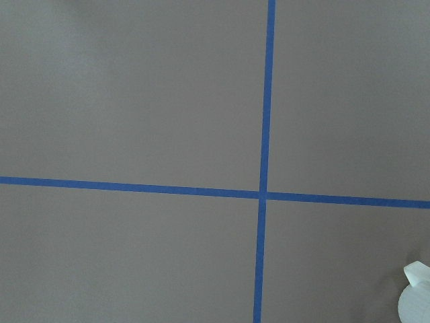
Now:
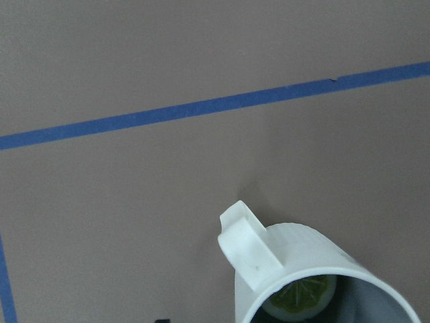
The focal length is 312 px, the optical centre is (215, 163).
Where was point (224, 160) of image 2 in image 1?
[403, 235]
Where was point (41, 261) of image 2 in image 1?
[284, 268]
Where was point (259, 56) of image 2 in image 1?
out of view
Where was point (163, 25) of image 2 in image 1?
[384, 154]
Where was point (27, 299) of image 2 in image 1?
[270, 289]
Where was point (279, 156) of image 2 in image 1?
out of view
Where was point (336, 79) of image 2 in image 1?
out of view
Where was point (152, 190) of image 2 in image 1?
[358, 242]
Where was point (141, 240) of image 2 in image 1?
[345, 269]
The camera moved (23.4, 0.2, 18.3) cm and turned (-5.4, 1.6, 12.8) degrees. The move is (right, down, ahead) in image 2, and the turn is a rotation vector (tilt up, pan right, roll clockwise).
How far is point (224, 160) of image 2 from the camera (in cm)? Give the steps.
In image 1: (403, 235)
Lens distortion: small
With the camera's turn undone = (403, 235) rotated by (5.4, -1.6, -12.8) degrees = (397, 163)
Shift in x = 397 - 224 = 173 px
Pixels from centre = 397 - 215 = 182 px
Depth = (focal length * move right - pixels from centre * move ahead) / shift = (312 * 23.4 - 182 * 18.3) / 173 = (7300.8 - 3330.6) / 173 = 3970.2 / 173 = 22.9 cm
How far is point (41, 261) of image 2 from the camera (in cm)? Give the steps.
In image 1: (284, 268)
Lens distortion: small
With the camera's turn undone = (284, 268) rotated by (5.4, -1.6, -12.8) degrees = (291, 220)
Shift in x = 291 - 41 = 250 px
Pixels from centre = 291 - 215 = 76 px
Depth = (focal length * move right - pixels from centre * move ahead) / shift = (312 * 23.4 - 76 * 18.3) / 250 = (7300.8 - 1390.8) / 250 = 5910 / 250 = 23.6 cm
